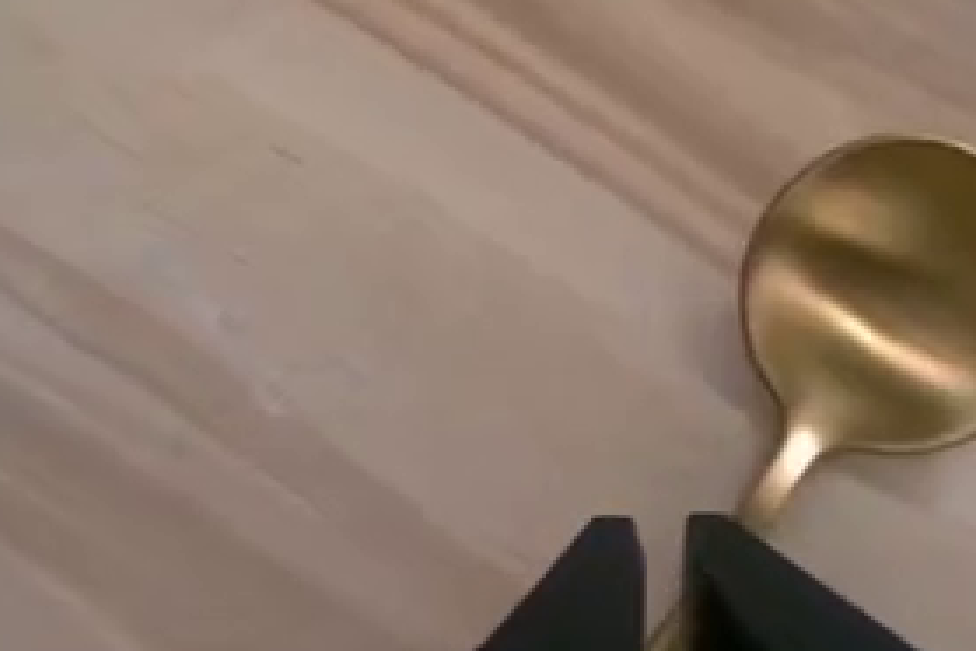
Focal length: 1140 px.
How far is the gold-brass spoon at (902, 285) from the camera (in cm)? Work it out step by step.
Actual span ≈ 4.2 cm
Edges: (902, 138), (902, 449)
Apparent span = 449 − 138 = 311 px
Depth = focal length × actual span ÷ apparent span = 1140 × 4.2 ÷ 311 = 15.4 cm
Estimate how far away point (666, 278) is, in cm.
15.8
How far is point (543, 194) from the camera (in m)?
0.16
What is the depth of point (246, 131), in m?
0.17
